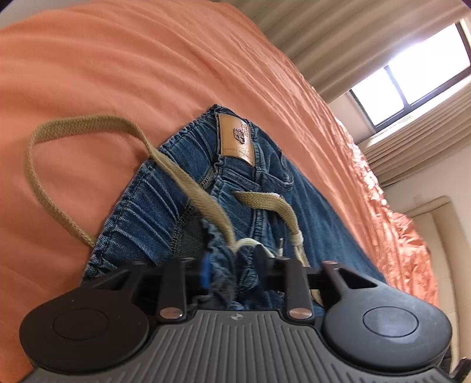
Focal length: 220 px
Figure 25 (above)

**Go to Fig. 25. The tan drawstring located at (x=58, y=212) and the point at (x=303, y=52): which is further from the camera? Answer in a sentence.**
Of the tan drawstring located at (x=58, y=212) and the point at (x=303, y=52), the one sitting further away is the point at (x=303, y=52).

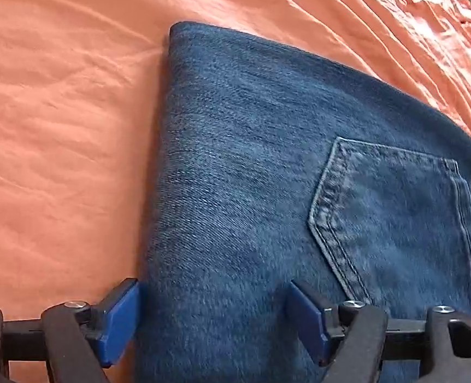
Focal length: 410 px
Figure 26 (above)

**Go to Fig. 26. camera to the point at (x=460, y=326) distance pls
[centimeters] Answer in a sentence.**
The z-distance from the camera to the point at (x=460, y=326) is 8.6cm.

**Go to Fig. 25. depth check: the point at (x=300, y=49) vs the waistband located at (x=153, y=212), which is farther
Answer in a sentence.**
Of the point at (x=300, y=49) and the waistband located at (x=153, y=212), the more remote from the camera is the point at (x=300, y=49).

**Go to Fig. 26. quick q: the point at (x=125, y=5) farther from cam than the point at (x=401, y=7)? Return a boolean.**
False

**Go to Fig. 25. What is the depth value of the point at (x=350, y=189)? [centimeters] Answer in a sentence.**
In camera coordinates, the point at (x=350, y=189) has a depth of 62.7cm.

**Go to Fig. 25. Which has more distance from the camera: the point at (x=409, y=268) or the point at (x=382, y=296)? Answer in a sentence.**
Of the point at (x=382, y=296) and the point at (x=409, y=268), the one with the larger depth is the point at (x=409, y=268).

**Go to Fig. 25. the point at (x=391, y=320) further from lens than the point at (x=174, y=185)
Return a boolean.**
False

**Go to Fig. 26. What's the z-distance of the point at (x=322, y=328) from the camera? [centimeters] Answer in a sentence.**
Relative to the camera, the point at (x=322, y=328) sits at a depth of 10.8cm.

